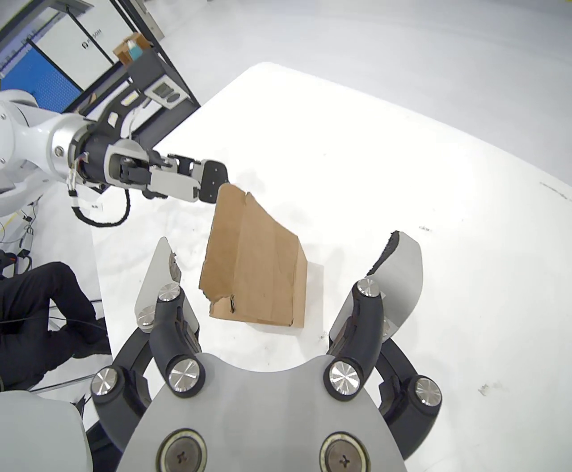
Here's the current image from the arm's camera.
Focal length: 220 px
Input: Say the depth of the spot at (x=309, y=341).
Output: 23.3 cm.
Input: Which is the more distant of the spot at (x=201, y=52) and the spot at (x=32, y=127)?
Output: The spot at (x=201, y=52).
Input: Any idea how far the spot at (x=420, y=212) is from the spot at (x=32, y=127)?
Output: 44.6 cm.
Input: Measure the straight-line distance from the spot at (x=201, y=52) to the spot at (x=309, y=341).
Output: 325.2 cm.
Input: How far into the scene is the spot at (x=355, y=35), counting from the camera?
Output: 155.5 cm.
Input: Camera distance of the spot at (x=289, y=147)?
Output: 37.2 cm.
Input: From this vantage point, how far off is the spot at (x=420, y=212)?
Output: 24.8 cm.
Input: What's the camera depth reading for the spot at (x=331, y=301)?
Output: 24.3 cm.
